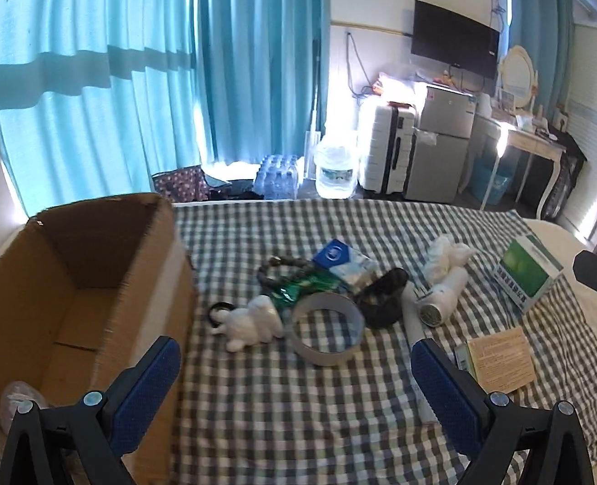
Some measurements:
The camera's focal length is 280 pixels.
The depth of the point at (461, 97) is 1.3 metres.
With the point at (533, 285) set to zero depth, the point at (414, 73) sits at 1.2 metres.
Along the camera's viewing axis, the point at (92, 287) is 0.3 metres out.
The point at (201, 132) has a depth from the camera of 1.9 metres.
The estimated depth of the point at (298, 459) from the camera is 0.2 metres.
Measured from the camera, the point at (183, 145) is 1.7 metres away.
Straight-line distance, the point at (201, 132) to the point at (461, 97): 1.8 metres.
